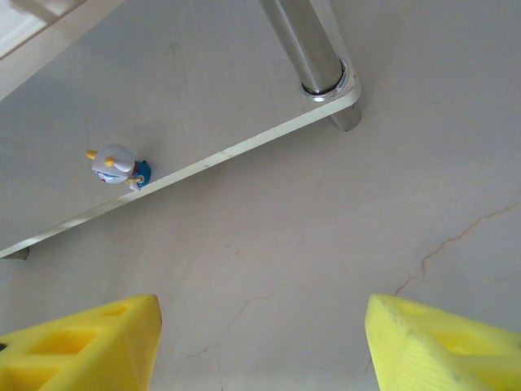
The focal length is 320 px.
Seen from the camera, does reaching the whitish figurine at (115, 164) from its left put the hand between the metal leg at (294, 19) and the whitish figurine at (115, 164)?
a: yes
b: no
b

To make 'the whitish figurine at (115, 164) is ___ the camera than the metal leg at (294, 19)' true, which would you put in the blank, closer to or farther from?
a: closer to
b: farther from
b

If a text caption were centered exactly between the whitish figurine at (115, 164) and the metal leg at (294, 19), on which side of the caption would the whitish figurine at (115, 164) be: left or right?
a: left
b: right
a

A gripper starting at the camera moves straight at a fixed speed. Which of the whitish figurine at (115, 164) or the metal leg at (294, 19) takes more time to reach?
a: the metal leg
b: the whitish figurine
b

